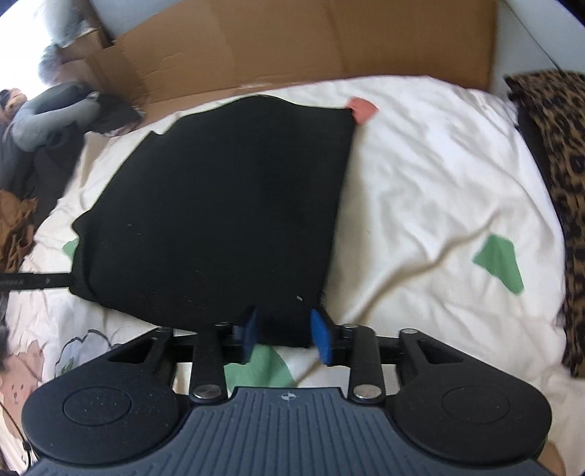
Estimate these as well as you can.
checking depth order, the surface at (234, 161) or the surface at (493, 324) nearer the camera?
The surface at (493, 324).
Give me the range from the camera to the surface at (116, 328).
~21.7 cm.
Of the surface at (82, 318) and the surface at (307, 16), which one is farther from the camera?
The surface at (307, 16).
Using depth, how far is the surface at (234, 161) from the surface at (493, 324)?
~24.3 cm.
Less than 9.9 cm from the camera: is that where the surface at (129, 280) is? Reply YES or NO.
NO.
How far is the surface at (278, 53) from me, looking through this camera?
~35.6 cm.
For the log: distance between the surface at (278, 53) and the surface at (129, 280)?
~39.4 cm.
